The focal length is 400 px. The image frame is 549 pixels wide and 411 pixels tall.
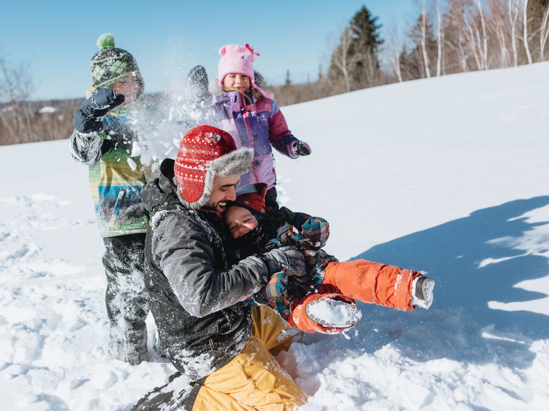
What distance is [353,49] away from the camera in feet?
102

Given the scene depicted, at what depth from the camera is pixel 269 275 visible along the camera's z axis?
1.62 metres

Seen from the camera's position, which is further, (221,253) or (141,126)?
(141,126)

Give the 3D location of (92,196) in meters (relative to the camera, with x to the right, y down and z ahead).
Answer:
(-0.97, -0.05, 2.10)

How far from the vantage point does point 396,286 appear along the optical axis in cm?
151

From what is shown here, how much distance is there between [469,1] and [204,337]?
29.9 metres

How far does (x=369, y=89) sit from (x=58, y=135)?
19.0 meters

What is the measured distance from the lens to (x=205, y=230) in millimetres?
1586

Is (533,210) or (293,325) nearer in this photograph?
(293,325)

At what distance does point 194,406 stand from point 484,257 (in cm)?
212

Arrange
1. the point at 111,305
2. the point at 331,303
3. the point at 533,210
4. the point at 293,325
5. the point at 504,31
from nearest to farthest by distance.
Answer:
1. the point at 331,303
2. the point at 293,325
3. the point at 111,305
4. the point at 533,210
5. the point at 504,31

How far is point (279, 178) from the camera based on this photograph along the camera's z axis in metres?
5.86

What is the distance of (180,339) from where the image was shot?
5.56ft

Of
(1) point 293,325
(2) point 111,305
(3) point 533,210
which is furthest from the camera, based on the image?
(3) point 533,210

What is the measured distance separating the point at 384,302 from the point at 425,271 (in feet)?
4.19

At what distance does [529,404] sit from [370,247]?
1746 mm

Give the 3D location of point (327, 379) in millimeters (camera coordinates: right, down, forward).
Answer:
(236, 777, 1792)

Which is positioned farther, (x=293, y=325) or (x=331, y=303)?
(x=293, y=325)

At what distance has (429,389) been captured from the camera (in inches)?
64.6

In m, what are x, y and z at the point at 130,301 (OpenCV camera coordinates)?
(-0.79, 0.53, 2.16)

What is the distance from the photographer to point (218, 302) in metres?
1.46

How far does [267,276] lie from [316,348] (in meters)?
0.66

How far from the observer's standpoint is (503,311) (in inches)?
85.1
